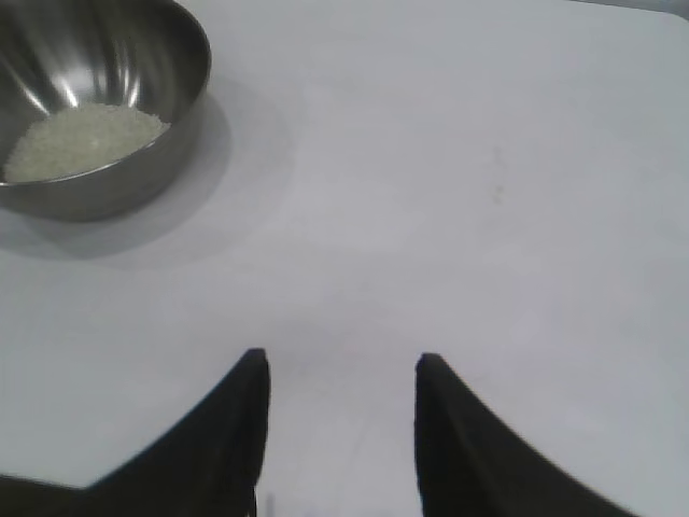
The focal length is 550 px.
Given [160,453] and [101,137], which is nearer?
[160,453]

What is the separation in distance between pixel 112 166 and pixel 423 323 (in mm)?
221

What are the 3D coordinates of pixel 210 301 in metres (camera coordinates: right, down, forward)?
(-0.093, 0.037, 0.374)

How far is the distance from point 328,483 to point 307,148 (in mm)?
258

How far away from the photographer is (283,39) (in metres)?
0.531

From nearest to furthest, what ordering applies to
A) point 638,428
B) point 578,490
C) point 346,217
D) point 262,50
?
point 578,490
point 638,428
point 346,217
point 262,50

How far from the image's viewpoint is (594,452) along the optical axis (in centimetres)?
32.3

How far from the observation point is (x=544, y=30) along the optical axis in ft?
1.794

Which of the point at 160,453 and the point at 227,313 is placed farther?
the point at 227,313

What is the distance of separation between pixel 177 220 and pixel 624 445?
33.0 centimetres

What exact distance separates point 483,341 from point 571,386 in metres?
0.058

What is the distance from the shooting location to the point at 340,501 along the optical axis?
0.306 m

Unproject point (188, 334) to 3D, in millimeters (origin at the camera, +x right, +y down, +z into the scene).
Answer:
(-103, 57, 360)

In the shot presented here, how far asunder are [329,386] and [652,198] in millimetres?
290

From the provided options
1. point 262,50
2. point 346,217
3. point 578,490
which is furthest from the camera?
point 262,50

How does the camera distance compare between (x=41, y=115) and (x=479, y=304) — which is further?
(x=41, y=115)

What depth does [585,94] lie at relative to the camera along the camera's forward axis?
49.7 cm

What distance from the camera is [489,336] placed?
14.27 inches

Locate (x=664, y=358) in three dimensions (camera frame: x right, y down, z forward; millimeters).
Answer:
(203, 72, 358)

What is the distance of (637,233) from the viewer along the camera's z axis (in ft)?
1.352

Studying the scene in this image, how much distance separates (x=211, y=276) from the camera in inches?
15.15

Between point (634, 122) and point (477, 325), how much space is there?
251mm

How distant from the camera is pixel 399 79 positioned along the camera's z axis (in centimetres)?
50.3
